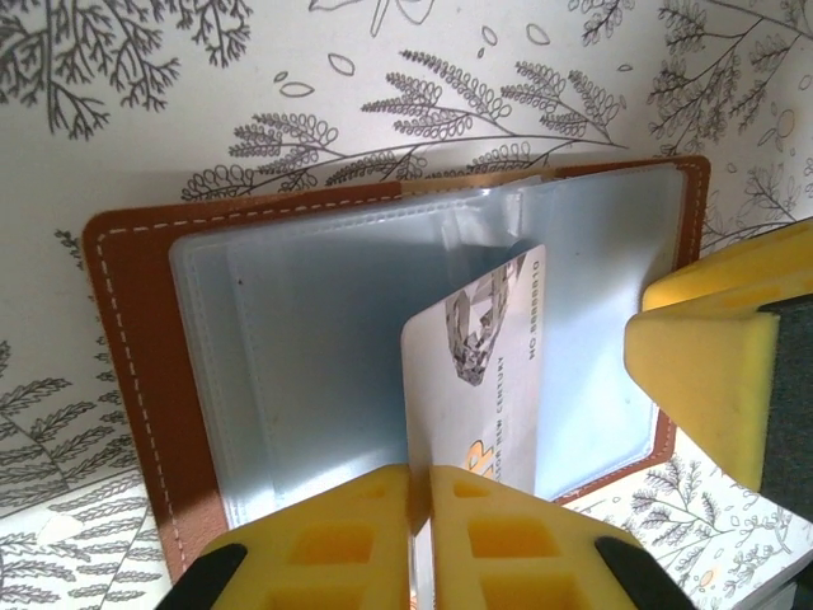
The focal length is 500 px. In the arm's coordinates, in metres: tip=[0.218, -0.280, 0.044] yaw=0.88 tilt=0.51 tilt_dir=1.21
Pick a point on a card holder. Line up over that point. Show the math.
Card holder: at (128, 331)
Going straight down, the gripper lands at: (370, 428)
Gap right in the picture: about -0.044 m
Gap up in the picture: about 0.031 m
Picture right, in the arm's axes = (cos(yaw), sin(yaw)) = (cos(0.88), sin(0.88)) = (0.637, 0.771)
Picture up, in the arm's axes = (-sin(yaw), cos(yaw)) = (-0.771, 0.637)
Move = gap right * picture right + gap up * picture up = -0.044 * (0.637, 0.771) + 0.031 * (-0.771, 0.637) = (-0.052, -0.014) m
Goal = tip + move = (0.218, -0.280) + (-0.052, -0.014) = (0.166, -0.294) m
Distance to move = sqrt((-0.052)^2 + (-0.014)^2) = 0.054 m
Lined up before moving (within 0.02 m)? 0.054 >= 0.02, so no
